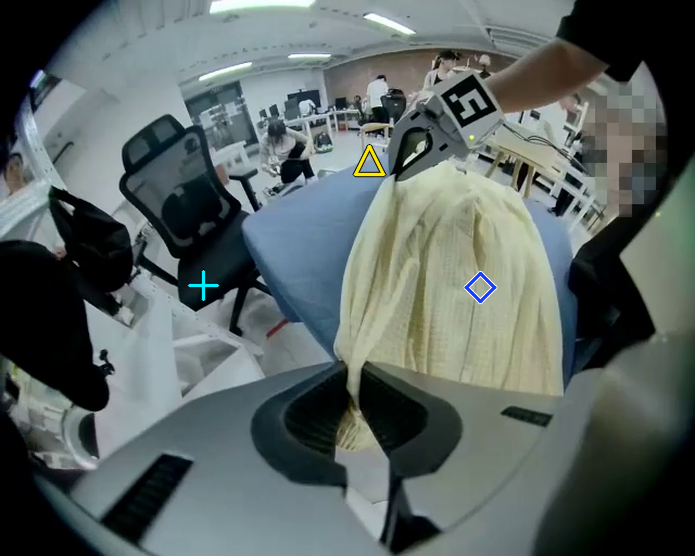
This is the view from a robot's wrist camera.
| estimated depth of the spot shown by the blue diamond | 16.1 centimetres |
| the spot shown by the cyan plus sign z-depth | 53.4 centimetres |
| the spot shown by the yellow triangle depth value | 46.4 centimetres |
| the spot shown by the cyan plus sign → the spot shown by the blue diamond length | 83.0 centimetres |
